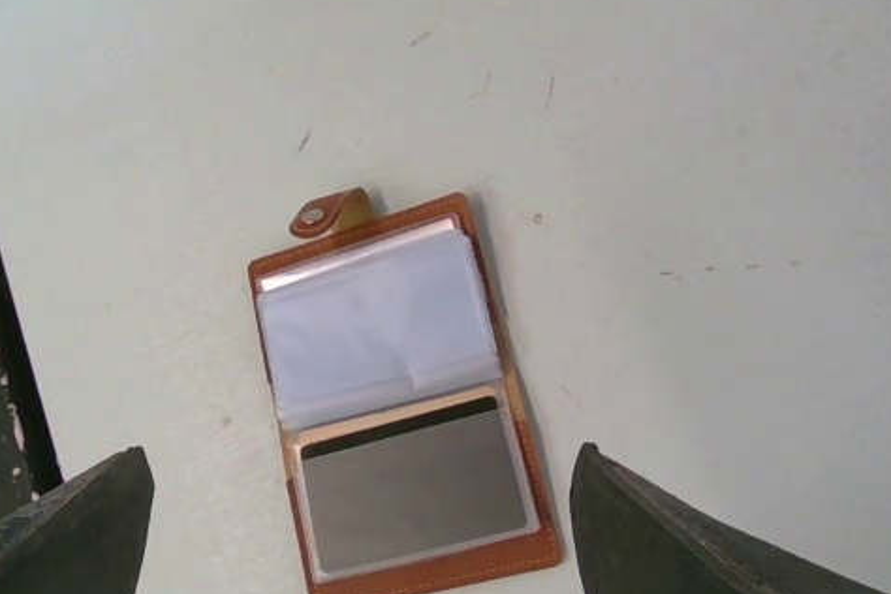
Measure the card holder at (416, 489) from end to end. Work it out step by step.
Real span: about 17.2 cm
Edge pixels: (353, 190), (438, 589)
Span in pixels = sqrt((438 - 353)^2 + (589 - 190)^2) = 408 px
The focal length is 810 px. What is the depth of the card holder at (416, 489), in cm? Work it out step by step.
Depth = focal length * real span / span in pixels = 810 * 17.2 / 408 = 34.1 cm
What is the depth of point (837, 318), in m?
0.303
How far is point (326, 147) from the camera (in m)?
0.374
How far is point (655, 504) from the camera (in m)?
0.113
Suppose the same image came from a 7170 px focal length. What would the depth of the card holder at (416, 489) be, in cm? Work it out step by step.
Depth = focal length * real span / span in pixels = 7170 * 17.2 / 408 = 302.3 cm
